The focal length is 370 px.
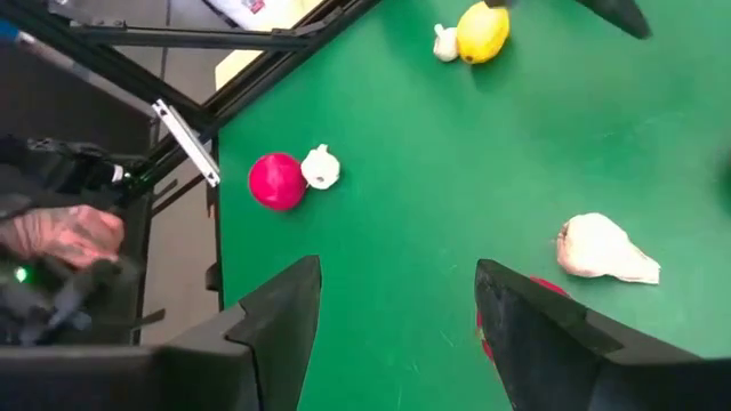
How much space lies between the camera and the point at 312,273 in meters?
0.09

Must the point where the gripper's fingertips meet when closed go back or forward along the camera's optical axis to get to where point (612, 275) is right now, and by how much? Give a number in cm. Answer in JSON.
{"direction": "forward", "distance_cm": 14.3}

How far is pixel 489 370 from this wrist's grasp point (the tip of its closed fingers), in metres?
0.22

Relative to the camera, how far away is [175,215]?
2282 millimetres

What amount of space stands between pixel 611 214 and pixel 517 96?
142 mm

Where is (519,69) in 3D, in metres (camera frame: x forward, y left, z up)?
(0.365, -0.152, 0.138)

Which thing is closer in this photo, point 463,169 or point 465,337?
point 465,337

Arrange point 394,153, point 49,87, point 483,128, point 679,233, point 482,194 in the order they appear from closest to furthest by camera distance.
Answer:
point 679,233 < point 482,194 < point 483,128 < point 394,153 < point 49,87

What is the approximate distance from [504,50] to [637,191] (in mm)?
195

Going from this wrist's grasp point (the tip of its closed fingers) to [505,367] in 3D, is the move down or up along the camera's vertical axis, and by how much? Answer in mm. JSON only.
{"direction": "down", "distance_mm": 19}

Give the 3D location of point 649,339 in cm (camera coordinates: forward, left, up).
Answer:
(6.3, -4.8, -2.3)

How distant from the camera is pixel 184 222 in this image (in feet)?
7.21

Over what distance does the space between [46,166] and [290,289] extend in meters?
0.74

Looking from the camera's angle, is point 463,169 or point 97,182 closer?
point 463,169

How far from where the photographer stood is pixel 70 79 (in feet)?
8.47

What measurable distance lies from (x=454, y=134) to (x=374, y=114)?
114 mm

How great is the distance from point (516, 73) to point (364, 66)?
0.21 meters

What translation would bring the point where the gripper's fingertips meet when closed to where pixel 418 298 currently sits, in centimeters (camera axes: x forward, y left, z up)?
(22.7, -3.7, -6.4)

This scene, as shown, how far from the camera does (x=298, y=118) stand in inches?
20.91

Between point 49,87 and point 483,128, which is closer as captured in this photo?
point 483,128

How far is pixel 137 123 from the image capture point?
2.89 meters

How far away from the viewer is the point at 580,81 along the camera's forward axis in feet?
1.07

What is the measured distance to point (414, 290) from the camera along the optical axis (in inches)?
13.44

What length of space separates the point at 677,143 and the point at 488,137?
143 mm

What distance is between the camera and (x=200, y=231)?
207.1 cm

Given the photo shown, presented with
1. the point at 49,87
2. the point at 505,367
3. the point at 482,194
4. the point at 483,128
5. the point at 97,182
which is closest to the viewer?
the point at 505,367

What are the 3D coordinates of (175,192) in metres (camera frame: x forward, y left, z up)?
(2.386, 1.237, 0.101)
